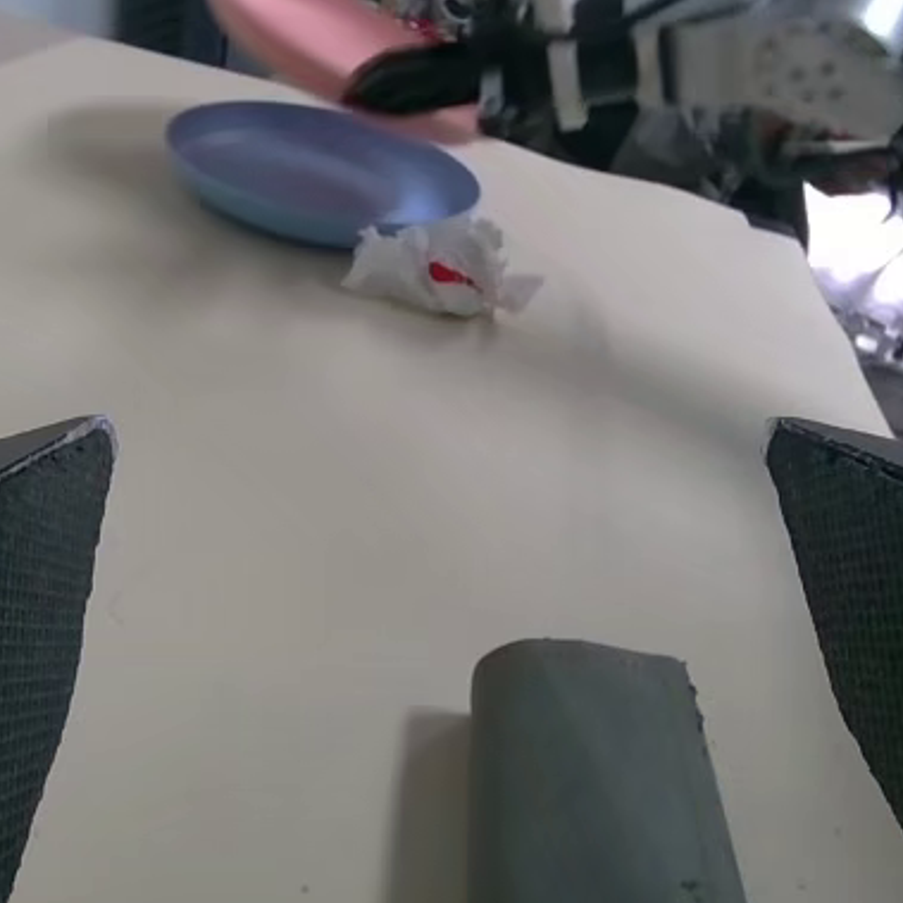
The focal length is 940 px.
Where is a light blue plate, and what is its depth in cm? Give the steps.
Location: (301, 172)
Endpoints: (169, 147), (470, 207)
Size in pixels = √((470 - 169)² + (207 - 147)²) = 307 px
Real size ≈ 18.2 cm
Depth = focal length × real size / size in pixels = 940 × 18.2 / 307 = 55.7 cm
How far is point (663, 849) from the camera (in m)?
0.20
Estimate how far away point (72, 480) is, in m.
0.09
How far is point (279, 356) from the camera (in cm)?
40.7
